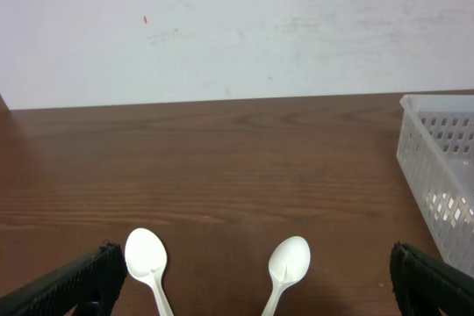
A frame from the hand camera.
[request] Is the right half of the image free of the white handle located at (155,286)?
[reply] yes
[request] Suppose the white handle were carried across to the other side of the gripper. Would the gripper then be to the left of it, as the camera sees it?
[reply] yes
